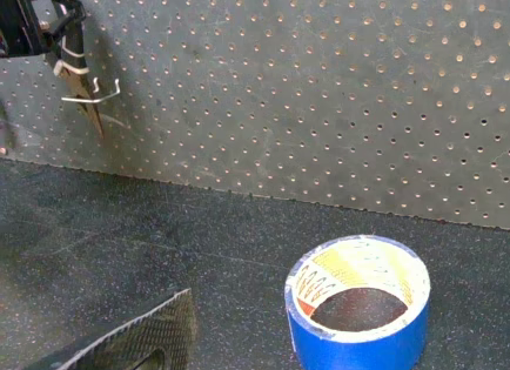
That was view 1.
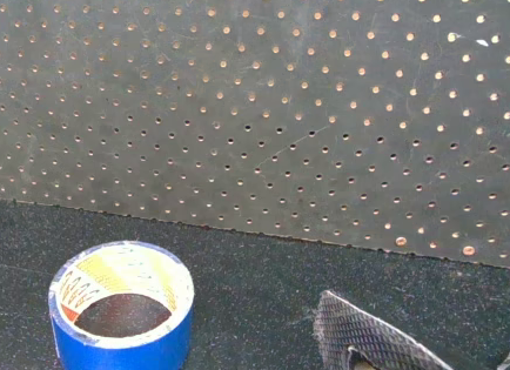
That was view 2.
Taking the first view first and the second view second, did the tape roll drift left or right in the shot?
left
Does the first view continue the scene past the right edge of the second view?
no
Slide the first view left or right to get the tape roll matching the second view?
left
